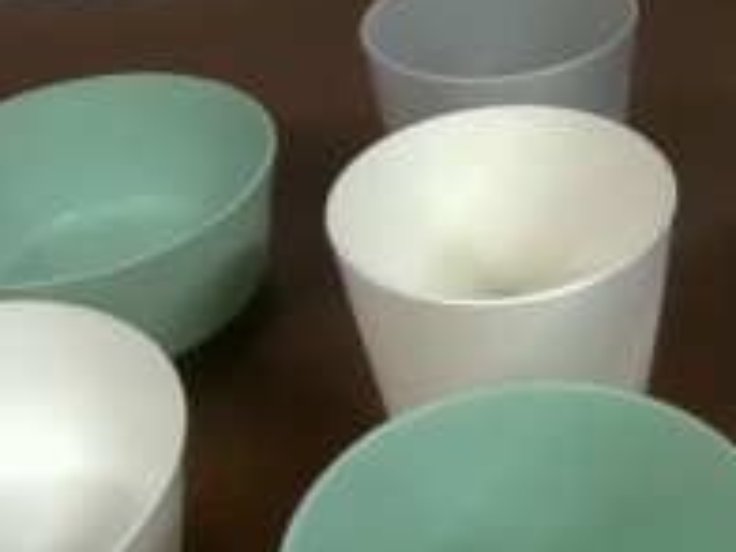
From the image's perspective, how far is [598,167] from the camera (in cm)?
28.4

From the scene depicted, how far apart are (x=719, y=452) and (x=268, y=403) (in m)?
0.174

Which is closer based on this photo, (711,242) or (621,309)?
(621,309)

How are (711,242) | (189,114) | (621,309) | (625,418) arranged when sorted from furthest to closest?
1. (189,114)
2. (711,242)
3. (621,309)
4. (625,418)

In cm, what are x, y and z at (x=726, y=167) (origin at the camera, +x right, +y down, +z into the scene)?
(12.5, -3.8, 41.5)

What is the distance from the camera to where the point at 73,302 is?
13.31 inches

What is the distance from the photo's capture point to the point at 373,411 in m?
0.340

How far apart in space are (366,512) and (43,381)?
14.5cm

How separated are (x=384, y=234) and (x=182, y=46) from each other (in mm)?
295

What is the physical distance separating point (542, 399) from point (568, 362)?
3.7 cm

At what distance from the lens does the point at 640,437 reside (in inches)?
8.27

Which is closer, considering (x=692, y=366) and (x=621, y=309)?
(x=621, y=309)

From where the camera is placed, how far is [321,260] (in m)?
0.403

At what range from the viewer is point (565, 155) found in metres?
0.292

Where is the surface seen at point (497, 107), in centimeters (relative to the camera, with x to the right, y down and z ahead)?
(3.2, -4.0, 29.2)

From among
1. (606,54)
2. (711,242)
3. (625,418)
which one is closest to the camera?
(625,418)

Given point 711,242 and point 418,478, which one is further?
point 711,242

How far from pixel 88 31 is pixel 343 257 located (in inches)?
14.37

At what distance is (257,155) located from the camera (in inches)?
15.51

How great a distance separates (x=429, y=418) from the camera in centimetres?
20.8

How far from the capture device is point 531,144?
29.5 centimetres

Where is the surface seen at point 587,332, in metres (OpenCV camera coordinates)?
(0.045, 0.011, 0.244)

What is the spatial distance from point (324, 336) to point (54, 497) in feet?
0.301
